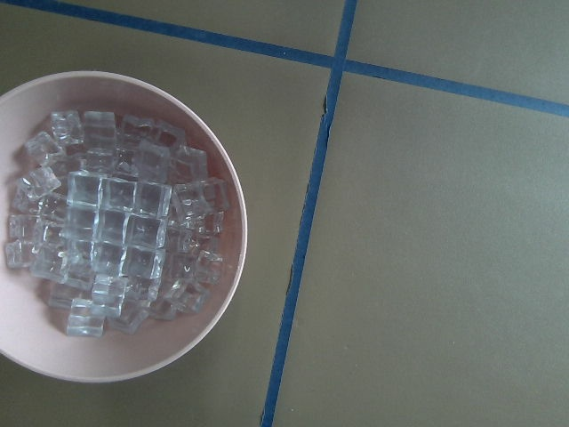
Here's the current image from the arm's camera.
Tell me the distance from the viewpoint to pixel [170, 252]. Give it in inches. 12.4 in.
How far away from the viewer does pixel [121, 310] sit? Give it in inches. 12.6 in.
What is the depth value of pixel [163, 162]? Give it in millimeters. 309 mm.
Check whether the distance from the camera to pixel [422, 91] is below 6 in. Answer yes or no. No.
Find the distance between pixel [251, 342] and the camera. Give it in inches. 14.5 in.
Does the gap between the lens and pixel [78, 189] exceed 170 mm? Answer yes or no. Yes.
